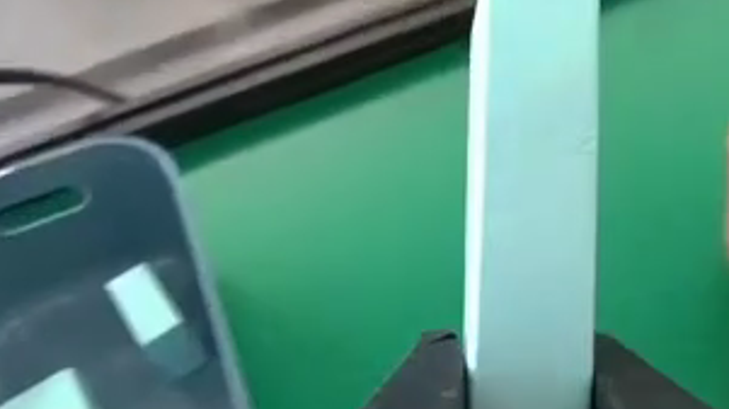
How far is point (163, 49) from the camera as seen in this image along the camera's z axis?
1.701 metres

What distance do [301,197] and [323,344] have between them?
67 mm

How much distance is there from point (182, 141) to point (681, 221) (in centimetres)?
20.9

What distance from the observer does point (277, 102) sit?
13.81 inches

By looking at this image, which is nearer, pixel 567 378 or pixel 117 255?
pixel 567 378

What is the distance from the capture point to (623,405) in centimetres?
7.9

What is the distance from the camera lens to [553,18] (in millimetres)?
97

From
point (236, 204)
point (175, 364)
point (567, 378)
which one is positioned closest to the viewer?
point (567, 378)

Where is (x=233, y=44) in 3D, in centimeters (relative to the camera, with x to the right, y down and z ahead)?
(-26.7, -33.1, 168.0)

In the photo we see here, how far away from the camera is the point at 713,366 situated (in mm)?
252

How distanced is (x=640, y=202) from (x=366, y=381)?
0.410ft

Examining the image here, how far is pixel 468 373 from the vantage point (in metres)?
0.091

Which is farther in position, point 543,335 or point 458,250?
point 458,250

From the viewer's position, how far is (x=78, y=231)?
296 mm

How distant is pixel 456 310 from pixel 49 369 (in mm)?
147

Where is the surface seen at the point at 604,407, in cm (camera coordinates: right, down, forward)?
(2.6, 2.2, 8.1)

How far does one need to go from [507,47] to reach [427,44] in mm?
264

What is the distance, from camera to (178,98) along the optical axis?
0.348 m

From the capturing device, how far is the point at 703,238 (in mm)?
281

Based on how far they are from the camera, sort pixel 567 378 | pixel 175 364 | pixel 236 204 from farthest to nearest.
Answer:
pixel 236 204 → pixel 175 364 → pixel 567 378

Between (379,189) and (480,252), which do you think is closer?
(480,252)

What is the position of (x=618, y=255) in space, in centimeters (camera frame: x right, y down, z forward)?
(9.4, 1.9, 28.3)

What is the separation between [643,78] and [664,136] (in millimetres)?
33
